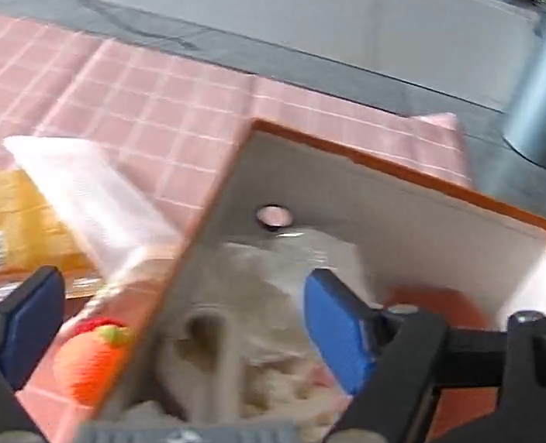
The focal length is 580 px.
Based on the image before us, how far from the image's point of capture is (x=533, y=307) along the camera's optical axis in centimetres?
33.1

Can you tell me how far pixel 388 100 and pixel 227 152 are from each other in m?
1.111

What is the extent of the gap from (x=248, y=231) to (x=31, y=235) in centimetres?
13.5

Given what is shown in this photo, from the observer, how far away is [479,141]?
147.0 cm

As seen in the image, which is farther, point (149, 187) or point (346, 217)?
point (149, 187)

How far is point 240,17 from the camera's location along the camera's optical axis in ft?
5.094

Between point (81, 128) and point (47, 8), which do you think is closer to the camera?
point (81, 128)

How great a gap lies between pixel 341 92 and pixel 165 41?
1.595ft

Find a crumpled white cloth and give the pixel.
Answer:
[274, 317]

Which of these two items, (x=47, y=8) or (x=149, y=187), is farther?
(x=47, y=8)

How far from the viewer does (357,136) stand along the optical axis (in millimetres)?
558

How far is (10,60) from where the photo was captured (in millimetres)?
518

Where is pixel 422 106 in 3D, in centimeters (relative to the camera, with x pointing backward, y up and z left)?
(-154.0, 30.4, -41.4)

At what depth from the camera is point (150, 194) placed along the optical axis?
0.430 metres

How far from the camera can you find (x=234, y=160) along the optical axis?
0.323 metres

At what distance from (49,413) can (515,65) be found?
5.166 ft

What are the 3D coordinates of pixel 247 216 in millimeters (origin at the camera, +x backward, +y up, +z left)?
(-370, 3, 16)

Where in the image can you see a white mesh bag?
(88, 193)

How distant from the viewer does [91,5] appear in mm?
1552
